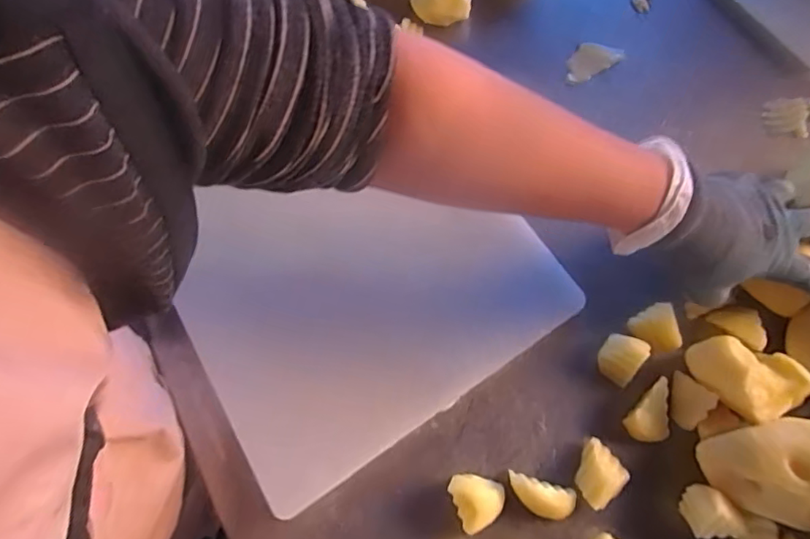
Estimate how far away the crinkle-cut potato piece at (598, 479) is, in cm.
36.5
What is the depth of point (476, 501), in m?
0.348
